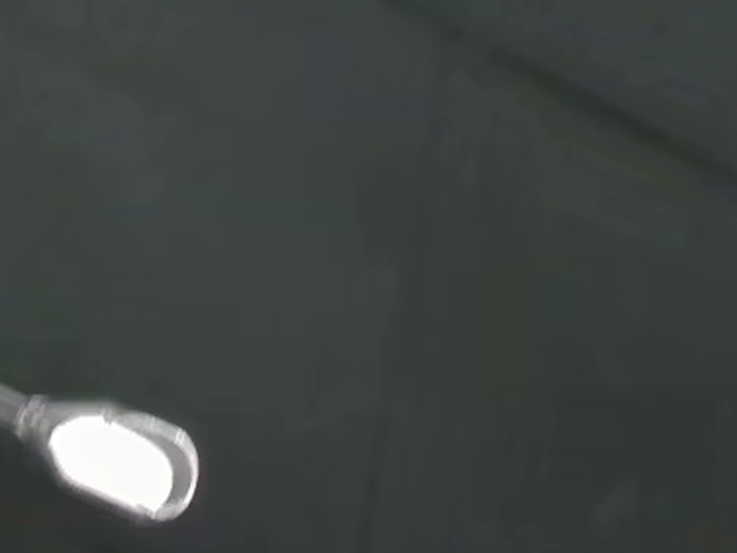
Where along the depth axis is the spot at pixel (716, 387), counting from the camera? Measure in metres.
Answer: Depth: 0.652 m.
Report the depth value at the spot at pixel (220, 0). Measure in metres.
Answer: 0.581 m.
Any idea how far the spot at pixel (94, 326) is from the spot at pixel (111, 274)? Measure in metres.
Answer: Straight line: 0.025 m.
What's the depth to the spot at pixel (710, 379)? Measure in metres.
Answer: It's about 0.652 m away.
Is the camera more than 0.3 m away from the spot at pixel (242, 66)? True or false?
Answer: true
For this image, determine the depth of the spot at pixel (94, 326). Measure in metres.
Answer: The camera is 0.485 m from the spot at pixel (94, 326).
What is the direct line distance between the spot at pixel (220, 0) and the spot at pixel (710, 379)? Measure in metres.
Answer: It comes to 0.321 m.
